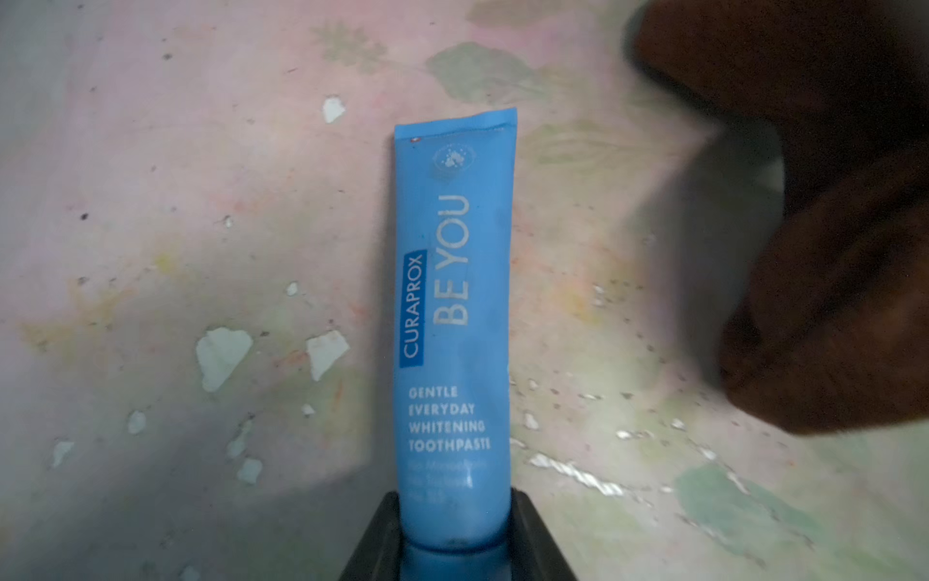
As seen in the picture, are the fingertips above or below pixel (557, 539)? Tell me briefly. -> In the picture, the fingertips are above pixel (557, 539).
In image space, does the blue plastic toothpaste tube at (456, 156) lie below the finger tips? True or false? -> False.
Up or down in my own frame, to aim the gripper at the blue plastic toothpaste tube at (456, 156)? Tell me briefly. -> Shift up.
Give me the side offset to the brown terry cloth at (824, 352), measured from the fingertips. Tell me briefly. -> For the brown terry cloth at (824, 352): 9.0 cm right.
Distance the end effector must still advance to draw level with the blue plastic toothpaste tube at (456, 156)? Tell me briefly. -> Approx. 5.1 cm.
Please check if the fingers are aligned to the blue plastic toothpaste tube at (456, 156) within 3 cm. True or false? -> false
